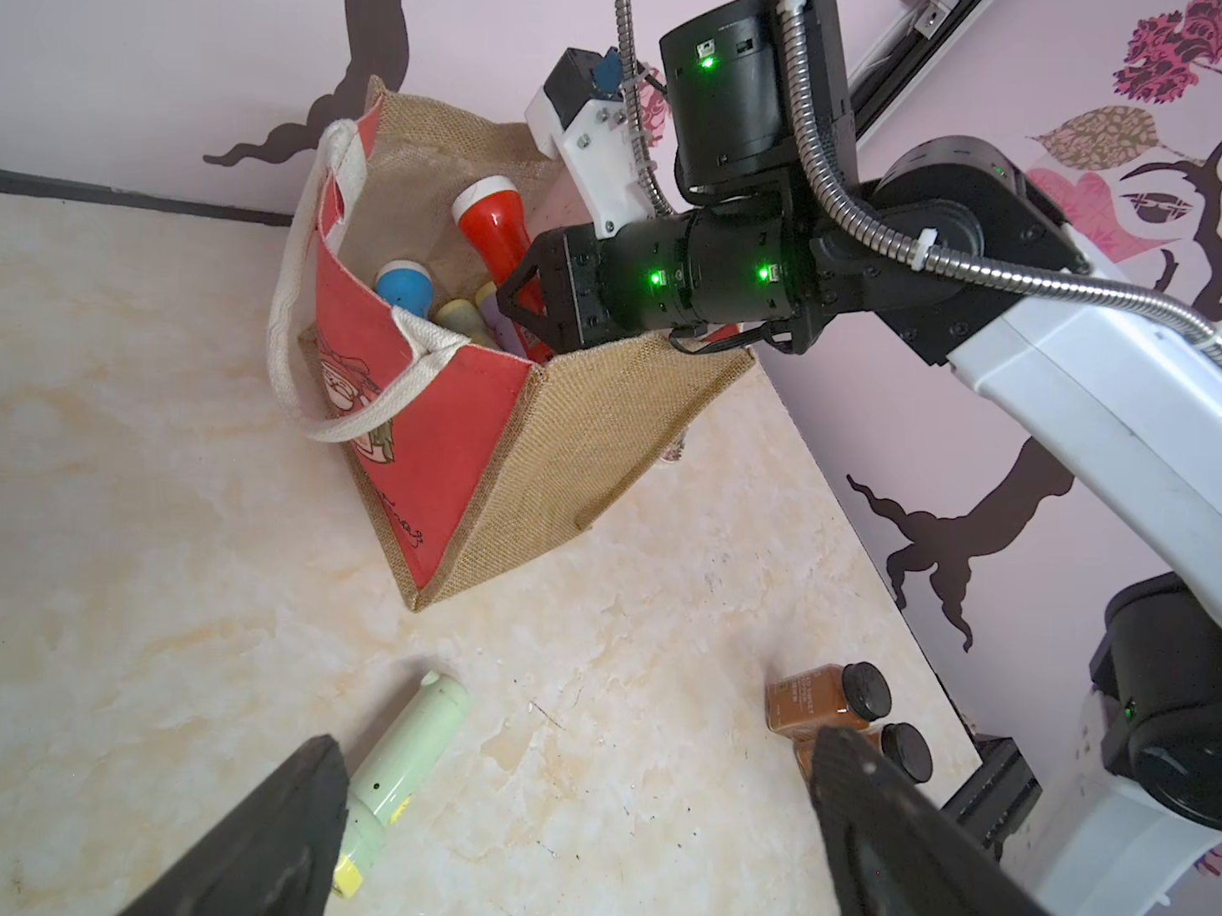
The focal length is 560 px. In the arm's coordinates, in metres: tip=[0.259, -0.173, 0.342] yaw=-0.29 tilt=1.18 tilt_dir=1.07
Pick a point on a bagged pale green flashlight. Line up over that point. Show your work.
Bagged pale green flashlight: pixel (398, 763)
Spot straight below the gripper: (324, 873)
Error right in the picture ≈ 0.025 m
Error up in the picture ≈ 0.050 m
Picture right, in the arm's axes = (cos(yaw), sin(yaw)) = (cos(-0.29), sin(-0.29)) = (0.958, -0.286)
Picture up, in the arm's axes = (-sin(yaw), cos(yaw)) = (0.286, 0.958)
Move = error right × picture right + error up × picture up = 0.025 × (0.958, -0.286) + 0.050 × (0.286, 0.958) = (0.038, 0.041) m
New position = tip + move = (0.259, -0.173) + (0.038, 0.041) = (0.297, -0.132) m
Length of the move = √(0.038² + 0.041²) = 0.056 m
Lined up before the move (within 0.02 m)? 0.056 ≥ 0.02, so no
